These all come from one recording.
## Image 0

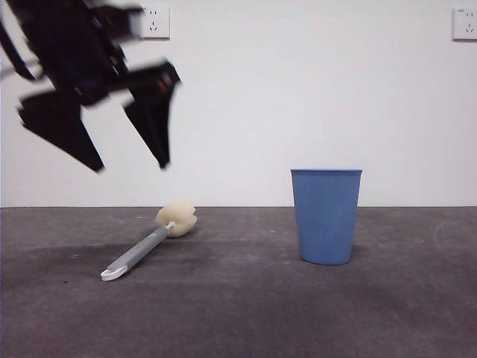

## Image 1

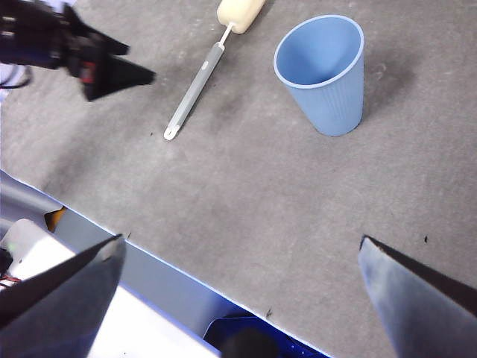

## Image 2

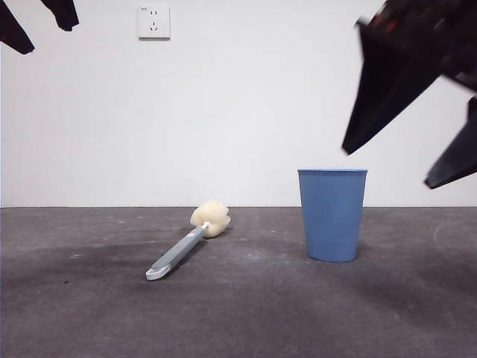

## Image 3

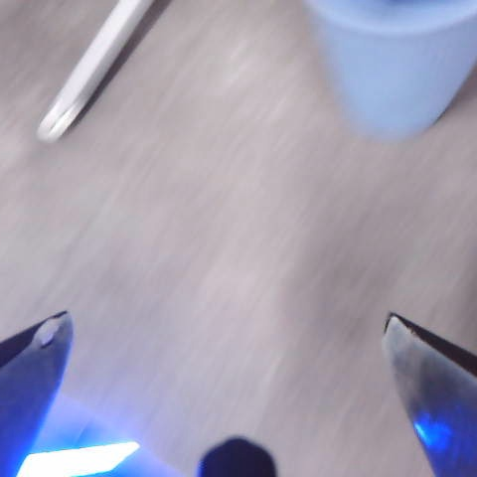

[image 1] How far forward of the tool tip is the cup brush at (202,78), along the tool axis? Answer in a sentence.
Looking down the gripper's axis, the fingertips are behind the cup brush at (202,78) by 16.1 inches.
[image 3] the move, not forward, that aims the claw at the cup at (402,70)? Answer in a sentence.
To face the cup at (402,70) head-on, the hand should translate 2.5 inches right and 2.8 inches up.
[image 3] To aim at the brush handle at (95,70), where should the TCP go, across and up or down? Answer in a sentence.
To aim the arm at the brush handle at (95,70), jog it 3.6 inches left and 2.7 inches up.
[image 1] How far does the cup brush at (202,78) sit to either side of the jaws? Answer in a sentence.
Measured sideways from the fingers, the position of the cup brush at (202,78) is 2.4 inches left.
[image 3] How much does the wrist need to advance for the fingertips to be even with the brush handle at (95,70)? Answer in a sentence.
Along the gripper's pointing direction, the brush handle at (95,70) lies ahead of the fingertips by 8.3 inches.
